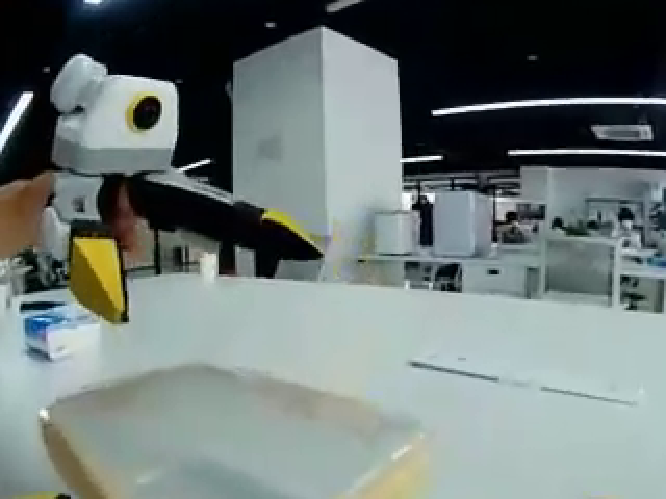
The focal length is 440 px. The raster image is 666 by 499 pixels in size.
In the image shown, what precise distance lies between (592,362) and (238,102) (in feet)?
12.696

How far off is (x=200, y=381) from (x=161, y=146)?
16.0 centimetres

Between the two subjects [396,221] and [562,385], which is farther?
[396,221]

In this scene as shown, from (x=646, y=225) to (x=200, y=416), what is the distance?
701.5 cm

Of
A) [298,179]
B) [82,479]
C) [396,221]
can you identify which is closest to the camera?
[82,479]

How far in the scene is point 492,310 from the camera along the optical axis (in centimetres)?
90.9

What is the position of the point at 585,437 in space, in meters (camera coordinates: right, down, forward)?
(0.225, 0.157, 0.315)

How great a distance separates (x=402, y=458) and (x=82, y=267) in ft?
0.545

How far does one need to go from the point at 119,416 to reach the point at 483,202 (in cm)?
279.2

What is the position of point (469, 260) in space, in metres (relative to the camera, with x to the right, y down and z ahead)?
(0.817, 0.055, 2.563)

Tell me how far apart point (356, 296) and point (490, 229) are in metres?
1.951

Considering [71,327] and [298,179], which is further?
[298,179]

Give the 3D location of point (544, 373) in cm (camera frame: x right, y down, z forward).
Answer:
(26.2, 14.5, 48.3)

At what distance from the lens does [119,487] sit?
0.451 feet

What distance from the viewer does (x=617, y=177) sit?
5686mm

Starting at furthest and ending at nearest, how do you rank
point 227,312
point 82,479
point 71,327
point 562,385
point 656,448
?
point 227,312 → point 71,327 → point 562,385 → point 656,448 → point 82,479

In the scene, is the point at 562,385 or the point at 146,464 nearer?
the point at 146,464

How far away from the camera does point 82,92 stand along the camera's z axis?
0.238 m

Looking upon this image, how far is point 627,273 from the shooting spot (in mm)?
1939

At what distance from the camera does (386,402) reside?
428mm

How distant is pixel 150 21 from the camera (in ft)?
10.109

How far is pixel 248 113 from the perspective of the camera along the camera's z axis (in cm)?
376.8

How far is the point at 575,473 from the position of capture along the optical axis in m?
0.261
